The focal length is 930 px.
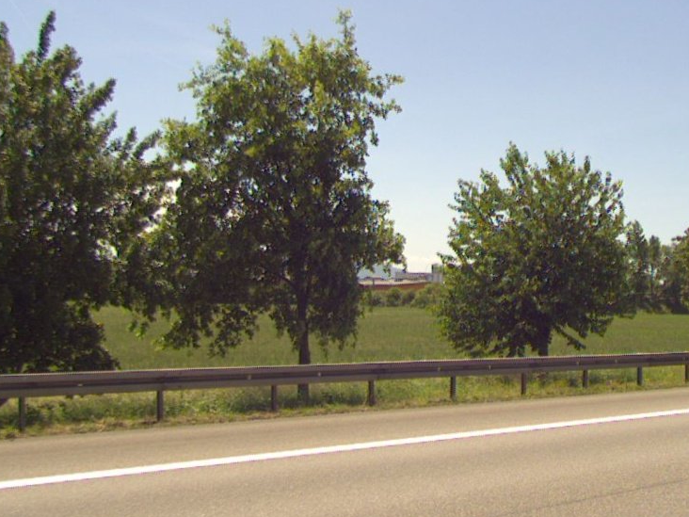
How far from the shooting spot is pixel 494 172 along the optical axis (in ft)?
85.7

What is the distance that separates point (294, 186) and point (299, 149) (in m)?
0.79

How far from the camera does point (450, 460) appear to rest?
31.0ft

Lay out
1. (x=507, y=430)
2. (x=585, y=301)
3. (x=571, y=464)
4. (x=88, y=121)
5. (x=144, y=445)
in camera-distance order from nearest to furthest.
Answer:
1. (x=571, y=464)
2. (x=144, y=445)
3. (x=507, y=430)
4. (x=88, y=121)
5. (x=585, y=301)

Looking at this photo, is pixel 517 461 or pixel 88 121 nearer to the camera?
pixel 517 461

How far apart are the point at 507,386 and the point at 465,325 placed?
592cm

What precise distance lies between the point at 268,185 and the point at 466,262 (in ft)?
28.1

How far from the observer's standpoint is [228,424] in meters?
12.7

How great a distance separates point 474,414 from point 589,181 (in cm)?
1490

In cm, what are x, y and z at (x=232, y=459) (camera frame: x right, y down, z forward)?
(-114, 199, 962)

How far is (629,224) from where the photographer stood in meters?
26.4

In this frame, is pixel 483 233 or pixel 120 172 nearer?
pixel 120 172

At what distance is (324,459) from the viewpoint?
9.57m

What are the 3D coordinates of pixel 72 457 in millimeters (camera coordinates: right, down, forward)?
(-2828, 1992, 9813)

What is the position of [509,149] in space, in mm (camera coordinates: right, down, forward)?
(4888, -3072, 27512)

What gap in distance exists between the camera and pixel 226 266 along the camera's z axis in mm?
19252

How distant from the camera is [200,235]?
2019cm

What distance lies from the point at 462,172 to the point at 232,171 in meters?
11.9

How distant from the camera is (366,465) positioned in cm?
921

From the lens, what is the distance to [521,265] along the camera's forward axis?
995 inches

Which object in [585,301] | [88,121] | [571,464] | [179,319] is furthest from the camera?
[585,301]

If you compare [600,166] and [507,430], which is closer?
[507,430]

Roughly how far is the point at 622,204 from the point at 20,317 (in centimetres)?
1798
